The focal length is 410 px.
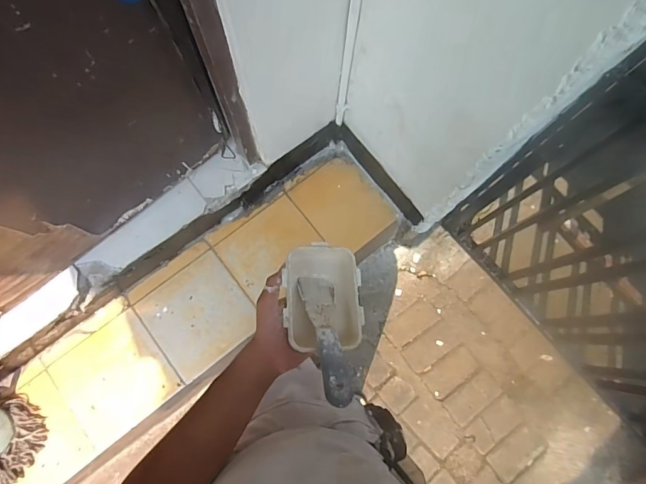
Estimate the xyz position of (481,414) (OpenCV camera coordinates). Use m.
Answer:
(0.528, 0.579, 1.386)

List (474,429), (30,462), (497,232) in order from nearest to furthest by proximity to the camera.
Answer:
(30,462)
(474,429)
(497,232)

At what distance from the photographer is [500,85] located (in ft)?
2.147

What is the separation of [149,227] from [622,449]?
165.8 cm

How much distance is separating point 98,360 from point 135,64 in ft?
2.811

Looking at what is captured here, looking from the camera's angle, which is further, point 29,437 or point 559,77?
point 29,437

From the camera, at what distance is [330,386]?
1.513 feet

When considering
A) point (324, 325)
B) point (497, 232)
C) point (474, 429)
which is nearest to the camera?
point (324, 325)

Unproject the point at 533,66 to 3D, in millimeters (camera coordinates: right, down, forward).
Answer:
(292, -245, 579)

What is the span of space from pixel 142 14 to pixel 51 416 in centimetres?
108.1

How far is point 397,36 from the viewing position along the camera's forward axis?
31.16 inches

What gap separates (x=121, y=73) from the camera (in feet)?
2.374

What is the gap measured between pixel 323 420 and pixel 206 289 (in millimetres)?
818

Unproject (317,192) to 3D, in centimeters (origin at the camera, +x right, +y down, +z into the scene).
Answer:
(-2.0, -16.4, 134.3)

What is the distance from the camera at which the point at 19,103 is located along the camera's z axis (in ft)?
2.130

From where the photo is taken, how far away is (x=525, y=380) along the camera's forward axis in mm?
1468

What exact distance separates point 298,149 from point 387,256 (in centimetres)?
53.7

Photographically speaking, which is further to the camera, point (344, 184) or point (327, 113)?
point (344, 184)

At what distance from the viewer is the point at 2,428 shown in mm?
1071

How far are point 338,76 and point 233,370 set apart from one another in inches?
31.44

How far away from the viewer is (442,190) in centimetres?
101.1

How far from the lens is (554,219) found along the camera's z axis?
152.6 cm

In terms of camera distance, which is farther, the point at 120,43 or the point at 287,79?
the point at 287,79
